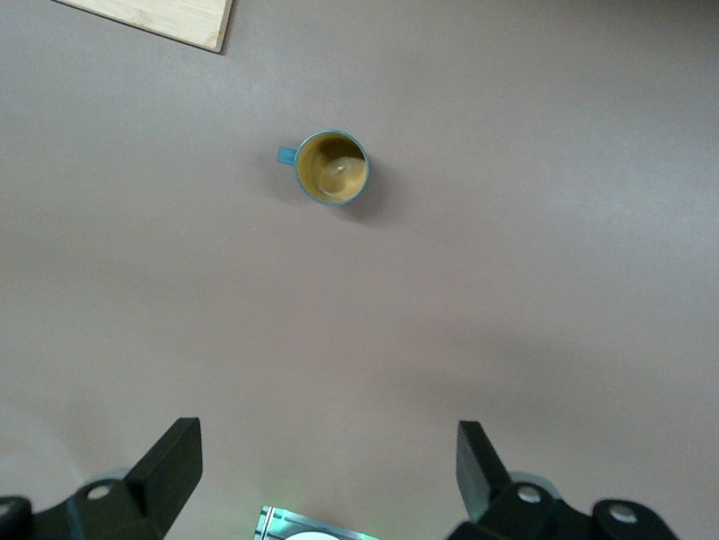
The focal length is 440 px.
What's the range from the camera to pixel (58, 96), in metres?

0.57 meters

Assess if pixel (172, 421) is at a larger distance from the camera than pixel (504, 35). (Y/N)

Y

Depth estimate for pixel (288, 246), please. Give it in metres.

0.59 meters

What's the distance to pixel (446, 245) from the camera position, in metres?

0.58 meters

